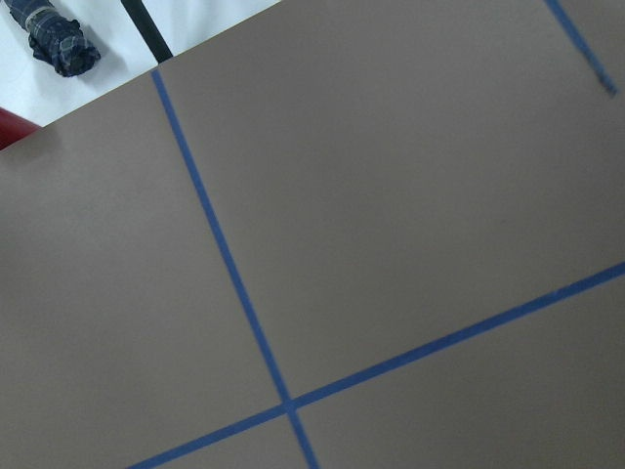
(1) the point at x=380, y=314 vs the point at x=222, y=40, which is further away
Solution: The point at x=222, y=40 is farther.
(2) From where the camera is, is the point at x=92, y=258 the more distant one compared to the point at x=456, y=454? (yes/no)
Solution: yes
(3) Looking at this photo, what's the depth of the point at x=236, y=408, in m?
Solution: About 0.443 meters from the camera.
(4) How far back from the lens is the point at x=298, y=148, in m?
Solution: Depth: 0.468 meters.
(5) i need the depth for the point at x=584, y=30
(in m)
Solution: The depth is 0.429 meters.
(6) Taking depth into account, what's the distance between the point at x=236, y=408 and the point at x=92, y=258, in m?
Solution: About 0.227 meters, straight-line.
(7) Please compute the straight-line distance between the point at x=222, y=40 and the point at x=584, y=30. (in m)
Solution: Just about 0.366 meters.
